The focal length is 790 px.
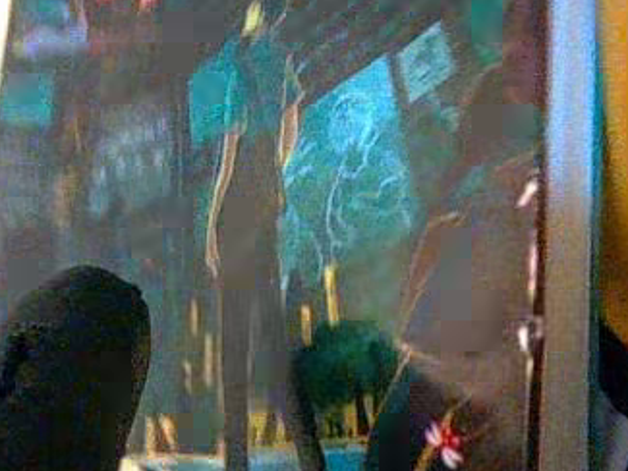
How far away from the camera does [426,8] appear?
105mm

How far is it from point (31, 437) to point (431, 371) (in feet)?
0.15

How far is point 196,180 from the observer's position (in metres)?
0.14

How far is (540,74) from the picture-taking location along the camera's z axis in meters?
0.09

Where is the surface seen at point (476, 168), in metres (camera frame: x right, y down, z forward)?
(0.020, -0.008, 0.095)

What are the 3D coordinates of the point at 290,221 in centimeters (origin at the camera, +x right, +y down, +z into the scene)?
(-0.3, -0.2, 11.8)

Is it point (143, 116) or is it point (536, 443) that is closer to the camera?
point (536, 443)

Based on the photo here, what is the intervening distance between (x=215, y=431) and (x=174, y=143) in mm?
52

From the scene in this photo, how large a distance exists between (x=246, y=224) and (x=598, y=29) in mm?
60

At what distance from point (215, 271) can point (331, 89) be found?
0.04 metres

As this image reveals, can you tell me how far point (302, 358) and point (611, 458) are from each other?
4.4 centimetres

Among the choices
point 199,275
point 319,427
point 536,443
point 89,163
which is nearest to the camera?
point 536,443

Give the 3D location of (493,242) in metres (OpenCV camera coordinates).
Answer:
(0.021, 0.001, 0.092)

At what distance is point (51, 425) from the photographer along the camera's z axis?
0.07 meters

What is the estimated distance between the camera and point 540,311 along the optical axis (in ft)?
0.29

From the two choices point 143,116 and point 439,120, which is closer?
point 439,120

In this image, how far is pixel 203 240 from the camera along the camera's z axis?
133 mm

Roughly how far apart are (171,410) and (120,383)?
0.163 ft

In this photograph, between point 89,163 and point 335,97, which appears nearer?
point 335,97

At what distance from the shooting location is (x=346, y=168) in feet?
0.36

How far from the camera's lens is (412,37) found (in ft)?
0.35

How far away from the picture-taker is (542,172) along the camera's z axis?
0.09 m

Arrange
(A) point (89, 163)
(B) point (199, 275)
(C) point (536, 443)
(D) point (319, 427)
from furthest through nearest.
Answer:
1. (A) point (89, 163)
2. (B) point (199, 275)
3. (D) point (319, 427)
4. (C) point (536, 443)
